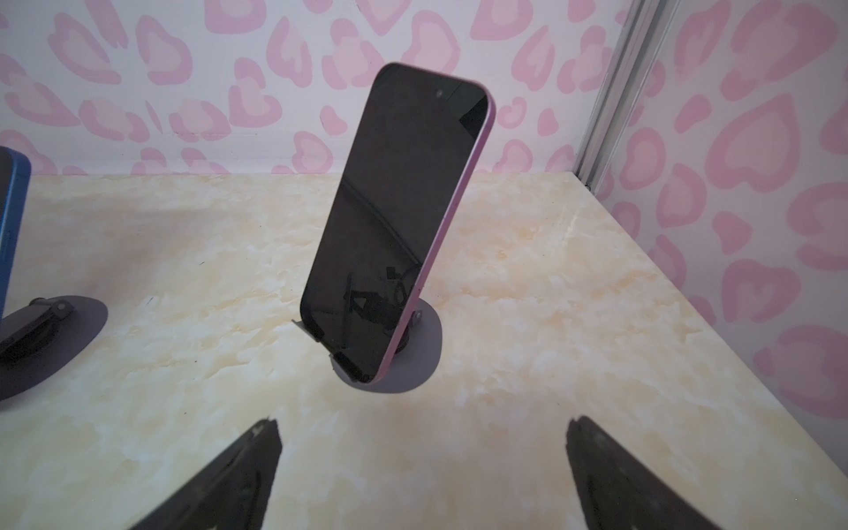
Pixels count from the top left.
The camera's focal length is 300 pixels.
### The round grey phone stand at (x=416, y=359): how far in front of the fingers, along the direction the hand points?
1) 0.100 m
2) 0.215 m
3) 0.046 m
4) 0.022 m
1

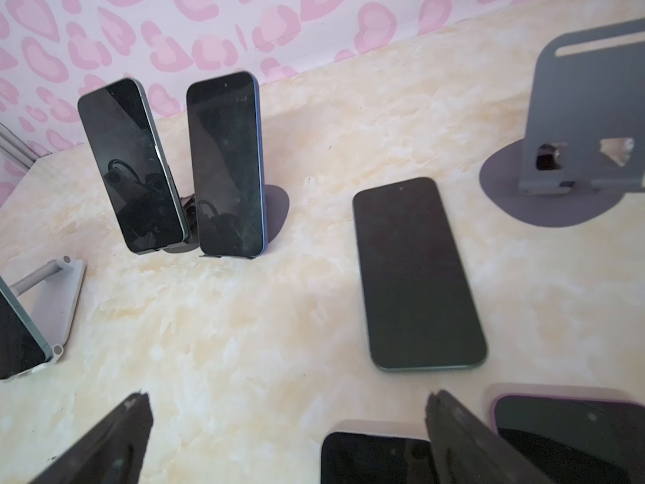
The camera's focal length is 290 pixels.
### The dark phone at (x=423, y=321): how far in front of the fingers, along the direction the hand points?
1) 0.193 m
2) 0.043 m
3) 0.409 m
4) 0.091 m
4

